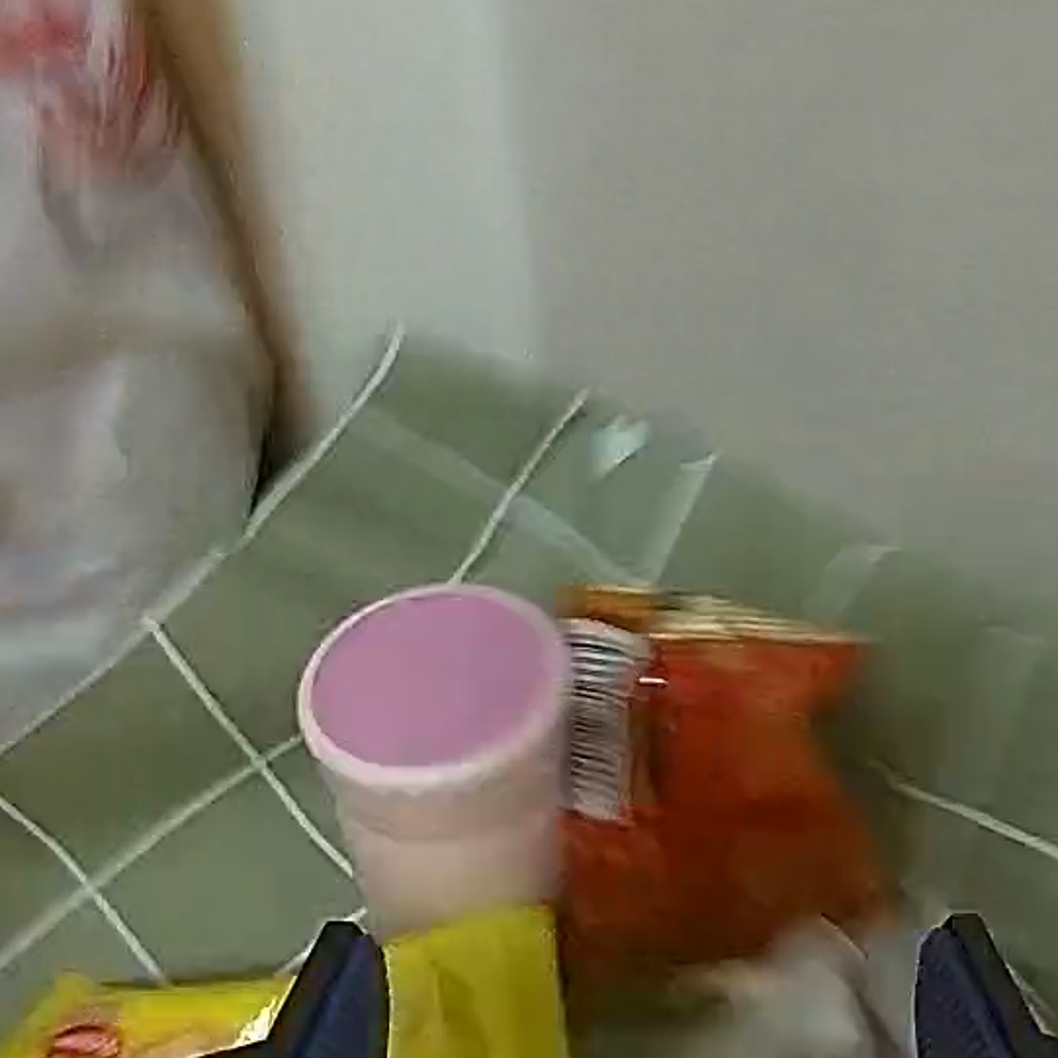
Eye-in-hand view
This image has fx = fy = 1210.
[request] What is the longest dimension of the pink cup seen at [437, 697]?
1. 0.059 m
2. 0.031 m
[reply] 1
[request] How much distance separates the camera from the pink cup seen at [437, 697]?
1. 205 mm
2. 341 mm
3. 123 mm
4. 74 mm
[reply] 1
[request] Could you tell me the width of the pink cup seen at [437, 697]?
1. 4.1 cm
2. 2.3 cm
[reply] 1
